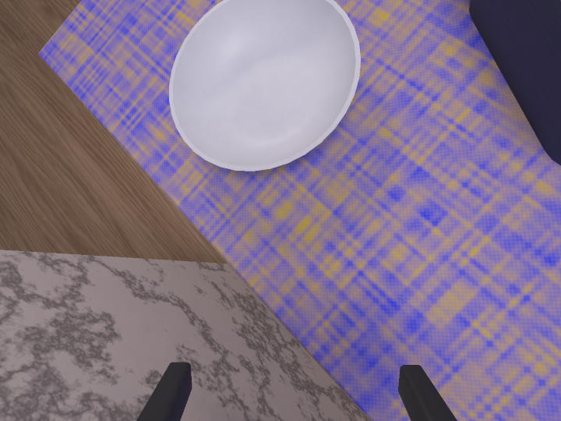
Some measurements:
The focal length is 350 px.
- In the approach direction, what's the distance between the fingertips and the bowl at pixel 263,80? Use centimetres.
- 15.8 cm.
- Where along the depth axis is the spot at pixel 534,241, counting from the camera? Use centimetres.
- 20.0 cm.
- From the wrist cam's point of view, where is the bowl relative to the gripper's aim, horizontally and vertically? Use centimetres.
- 2.0 cm left, then 12.7 cm up.
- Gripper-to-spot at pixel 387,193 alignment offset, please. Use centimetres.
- 6.2 cm right, then 5.2 cm up.
